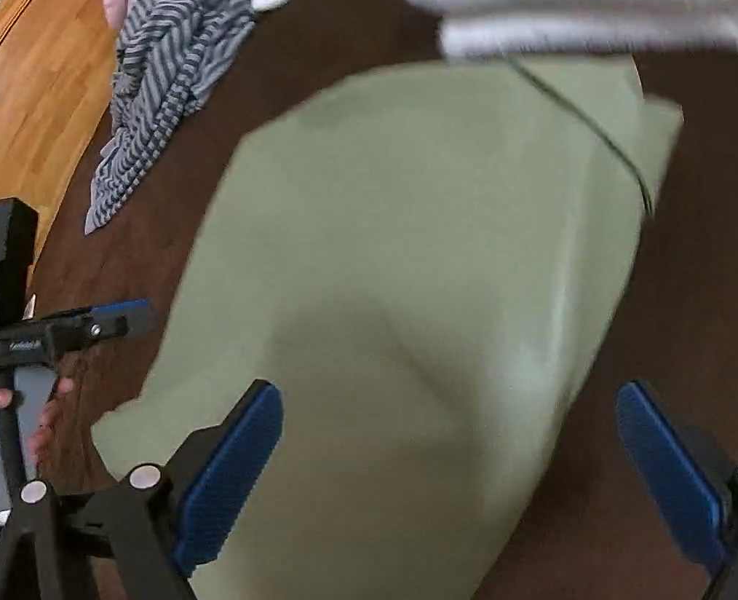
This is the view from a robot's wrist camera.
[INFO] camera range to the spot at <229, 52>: 53 cm
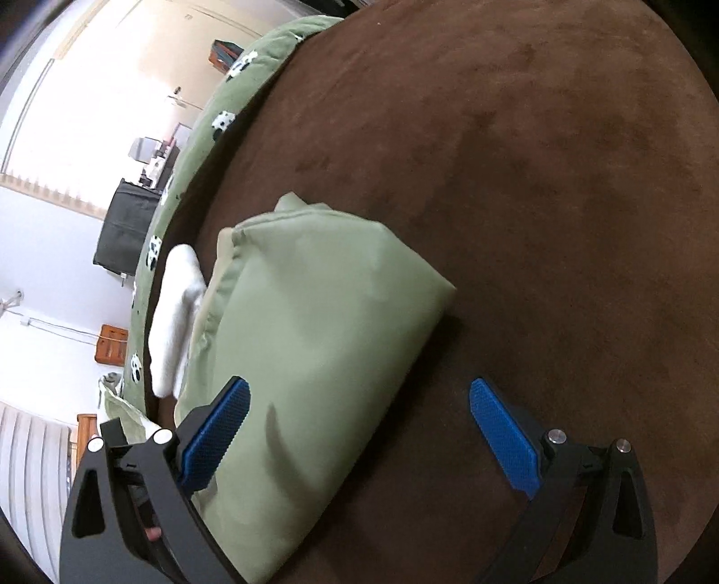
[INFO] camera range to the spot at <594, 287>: 8 cm
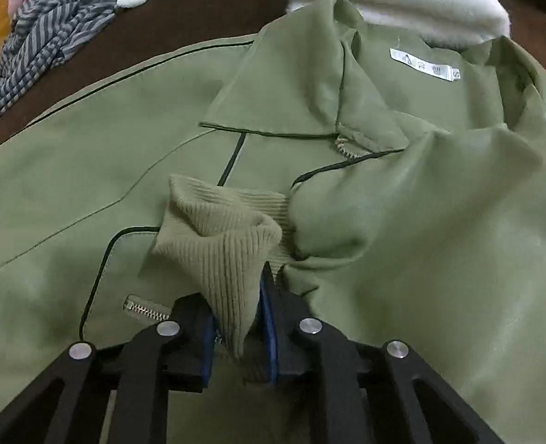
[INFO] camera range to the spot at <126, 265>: 14 cm
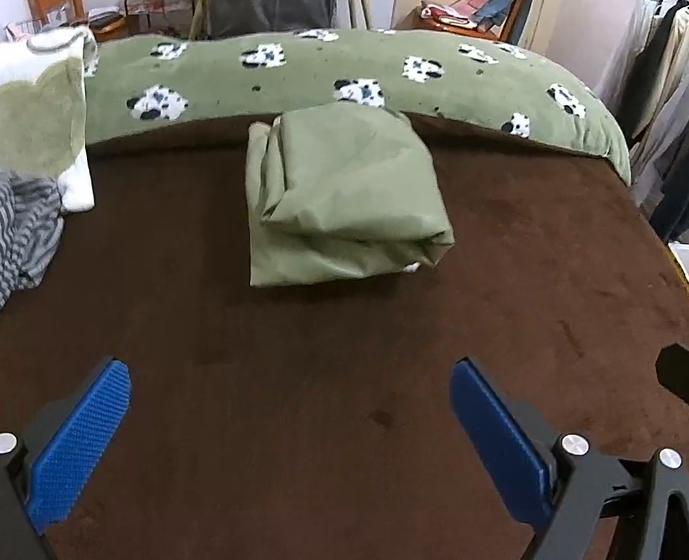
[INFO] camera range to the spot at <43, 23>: 119 cm
